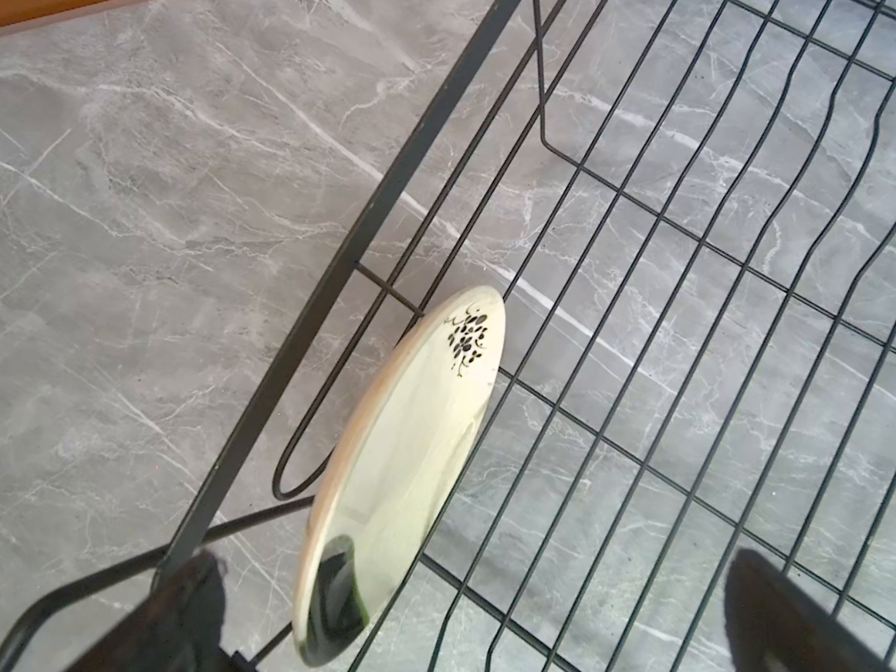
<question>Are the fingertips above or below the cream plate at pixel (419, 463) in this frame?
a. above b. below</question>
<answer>b</answer>
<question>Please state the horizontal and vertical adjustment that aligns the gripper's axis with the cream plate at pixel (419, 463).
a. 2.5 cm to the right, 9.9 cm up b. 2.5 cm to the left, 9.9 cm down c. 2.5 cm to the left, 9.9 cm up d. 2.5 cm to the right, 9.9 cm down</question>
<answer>b</answer>
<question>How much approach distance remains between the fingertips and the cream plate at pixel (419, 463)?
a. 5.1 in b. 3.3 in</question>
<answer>a</answer>
